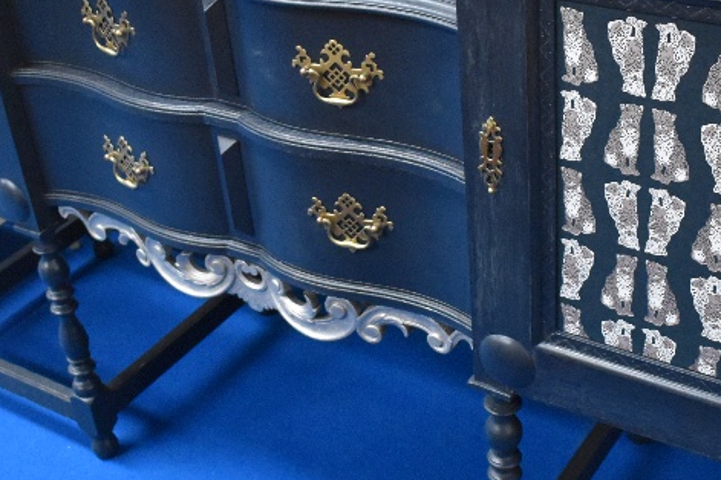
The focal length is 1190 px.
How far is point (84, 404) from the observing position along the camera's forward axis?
7.12 feet

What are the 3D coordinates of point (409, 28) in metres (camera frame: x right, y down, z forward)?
(0.06, -0.25, 1.39)

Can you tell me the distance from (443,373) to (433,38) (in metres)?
1.07

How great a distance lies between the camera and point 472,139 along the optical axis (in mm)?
1332

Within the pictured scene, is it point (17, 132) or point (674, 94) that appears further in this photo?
point (17, 132)

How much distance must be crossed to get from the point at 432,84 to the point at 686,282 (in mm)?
379

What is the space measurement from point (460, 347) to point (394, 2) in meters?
1.20

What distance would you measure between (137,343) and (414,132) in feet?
4.00

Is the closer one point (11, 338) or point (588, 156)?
point (588, 156)

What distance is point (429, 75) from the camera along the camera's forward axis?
1411 mm

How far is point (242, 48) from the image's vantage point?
1.55 meters

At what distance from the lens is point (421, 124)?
4.77 ft

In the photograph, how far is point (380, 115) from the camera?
4.85 feet

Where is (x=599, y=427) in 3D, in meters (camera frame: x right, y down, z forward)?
(0.40, 0.31, 1.97)

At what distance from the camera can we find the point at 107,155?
1.82m

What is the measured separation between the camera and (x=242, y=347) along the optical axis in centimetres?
246

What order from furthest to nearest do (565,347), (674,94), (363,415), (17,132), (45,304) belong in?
(45,304), (363,415), (17,132), (565,347), (674,94)

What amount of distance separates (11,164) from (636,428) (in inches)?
42.3

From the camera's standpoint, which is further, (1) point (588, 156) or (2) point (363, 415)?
(2) point (363, 415)

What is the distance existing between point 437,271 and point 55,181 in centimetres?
71

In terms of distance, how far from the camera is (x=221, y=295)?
96.6 inches

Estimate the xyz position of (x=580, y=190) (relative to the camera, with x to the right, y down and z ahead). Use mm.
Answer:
(243, -55, 1297)

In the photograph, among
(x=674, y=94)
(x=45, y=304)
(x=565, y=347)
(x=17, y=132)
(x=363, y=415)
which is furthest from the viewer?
(x=45, y=304)
